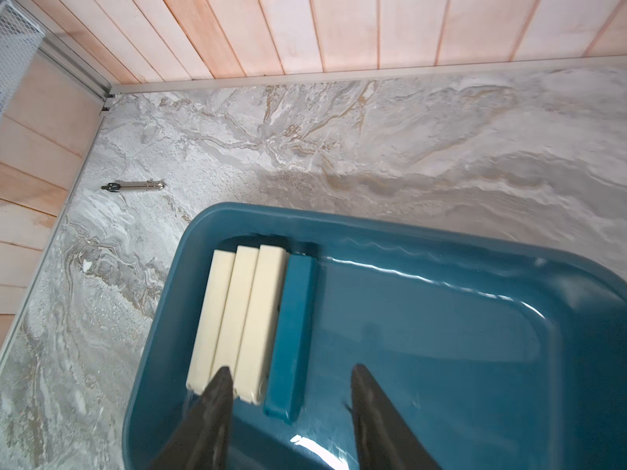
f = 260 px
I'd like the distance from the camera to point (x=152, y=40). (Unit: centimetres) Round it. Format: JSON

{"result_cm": 39}

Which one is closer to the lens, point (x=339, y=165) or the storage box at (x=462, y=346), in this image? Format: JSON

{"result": "storage box at (x=462, y=346)"}

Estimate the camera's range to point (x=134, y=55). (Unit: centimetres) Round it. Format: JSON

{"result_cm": 43}

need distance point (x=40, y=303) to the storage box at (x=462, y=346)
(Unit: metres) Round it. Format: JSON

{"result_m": 0.59}

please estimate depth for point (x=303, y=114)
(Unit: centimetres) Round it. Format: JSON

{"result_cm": 35}

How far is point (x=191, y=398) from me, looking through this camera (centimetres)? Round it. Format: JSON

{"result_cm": 26}

